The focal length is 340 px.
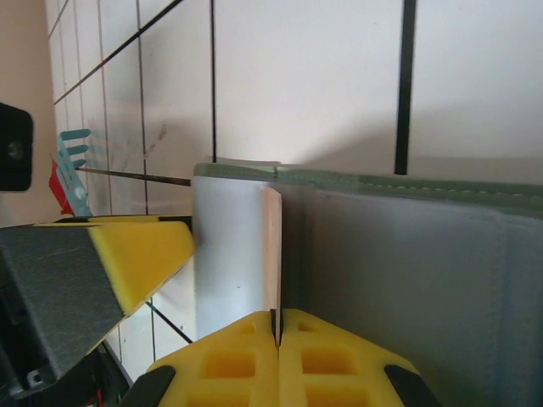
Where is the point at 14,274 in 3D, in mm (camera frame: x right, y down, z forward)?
(-96, 25, 124)

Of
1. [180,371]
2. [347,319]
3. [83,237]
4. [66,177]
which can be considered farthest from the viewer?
[66,177]

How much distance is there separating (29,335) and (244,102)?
0.129m

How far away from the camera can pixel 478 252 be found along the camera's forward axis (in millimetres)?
69

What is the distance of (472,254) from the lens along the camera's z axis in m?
0.070

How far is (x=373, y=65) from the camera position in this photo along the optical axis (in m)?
0.095

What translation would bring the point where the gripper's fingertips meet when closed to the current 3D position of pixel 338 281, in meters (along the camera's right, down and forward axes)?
(0.018, -0.013, 0.006)

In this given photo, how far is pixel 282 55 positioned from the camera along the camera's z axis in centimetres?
12.3

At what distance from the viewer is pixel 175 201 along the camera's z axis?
20.8 cm

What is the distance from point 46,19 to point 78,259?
0.588 metres

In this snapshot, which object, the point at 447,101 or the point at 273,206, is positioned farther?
the point at 273,206

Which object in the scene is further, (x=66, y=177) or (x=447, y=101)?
(x=66, y=177)

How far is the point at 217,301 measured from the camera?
0.156 meters

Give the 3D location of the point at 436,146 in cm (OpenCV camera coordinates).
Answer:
(4.1, -1.5, 8.4)

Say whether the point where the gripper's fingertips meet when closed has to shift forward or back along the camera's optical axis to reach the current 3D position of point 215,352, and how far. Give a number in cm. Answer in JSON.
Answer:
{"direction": "back", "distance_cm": 2.3}

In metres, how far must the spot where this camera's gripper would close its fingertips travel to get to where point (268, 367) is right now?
0.031

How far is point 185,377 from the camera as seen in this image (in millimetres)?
60

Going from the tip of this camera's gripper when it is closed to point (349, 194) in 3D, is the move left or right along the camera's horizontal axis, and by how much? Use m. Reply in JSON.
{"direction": "right", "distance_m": 0.020}

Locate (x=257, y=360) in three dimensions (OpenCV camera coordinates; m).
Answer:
(-0.003, 0.031, 0.066)

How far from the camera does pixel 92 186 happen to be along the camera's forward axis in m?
0.383

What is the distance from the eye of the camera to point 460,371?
75 millimetres

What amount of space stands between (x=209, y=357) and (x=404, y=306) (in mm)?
49

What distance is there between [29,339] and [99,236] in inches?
2.17

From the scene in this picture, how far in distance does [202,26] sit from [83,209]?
0.241 m

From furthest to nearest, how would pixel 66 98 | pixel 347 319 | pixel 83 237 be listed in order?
pixel 66 98 → pixel 83 237 → pixel 347 319

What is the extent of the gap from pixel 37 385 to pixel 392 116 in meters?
0.165

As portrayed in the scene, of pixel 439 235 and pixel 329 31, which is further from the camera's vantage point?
pixel 329 31
